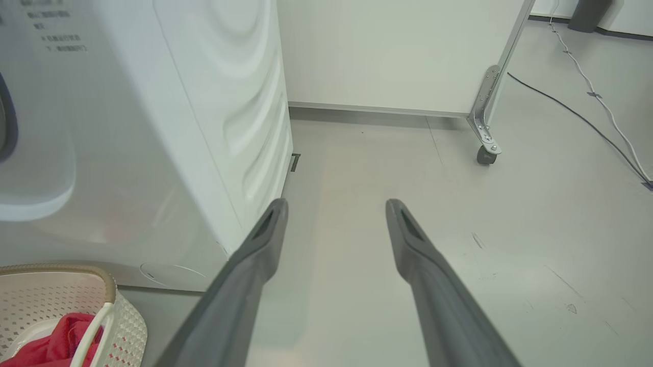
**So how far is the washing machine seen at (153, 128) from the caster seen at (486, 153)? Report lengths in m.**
~0.797 m

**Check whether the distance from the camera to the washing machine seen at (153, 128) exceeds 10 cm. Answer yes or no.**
yes

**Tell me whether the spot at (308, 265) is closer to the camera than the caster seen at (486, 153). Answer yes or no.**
yes

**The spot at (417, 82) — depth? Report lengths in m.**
Roughly 0.745 m from the viewpoint.

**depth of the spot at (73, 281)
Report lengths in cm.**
Around 36.9 cm.

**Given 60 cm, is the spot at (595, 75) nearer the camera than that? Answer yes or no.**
no

